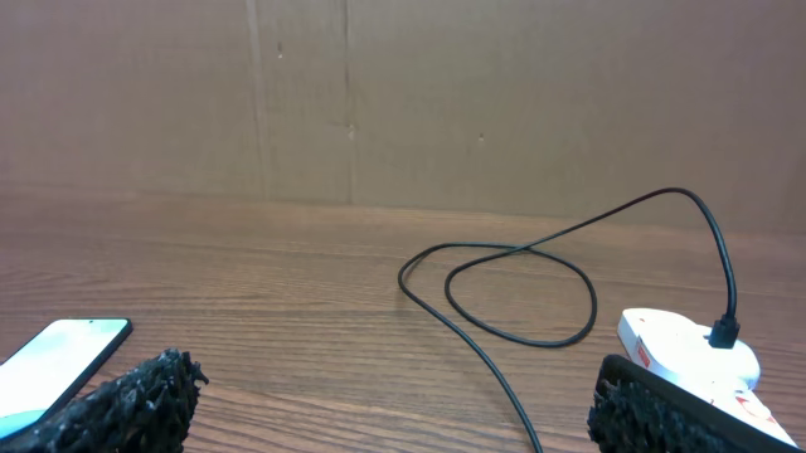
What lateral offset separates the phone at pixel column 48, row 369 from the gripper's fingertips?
It comes to 284 mm to the left.

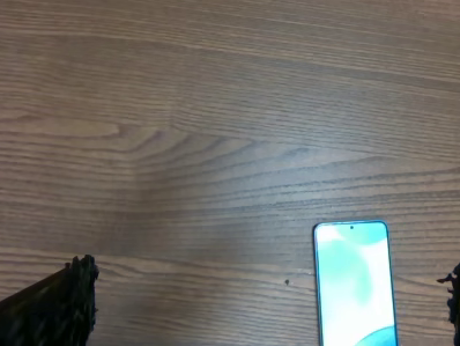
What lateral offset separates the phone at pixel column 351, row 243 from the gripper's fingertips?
It comes to 74 mm to the right.

